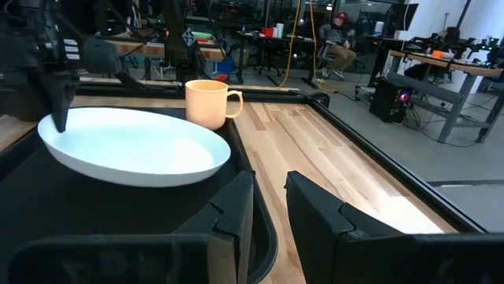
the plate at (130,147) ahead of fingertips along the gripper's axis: 29 cm
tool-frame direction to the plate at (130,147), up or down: down
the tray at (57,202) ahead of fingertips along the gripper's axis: 17 cm
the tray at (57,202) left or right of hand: left
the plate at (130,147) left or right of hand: left
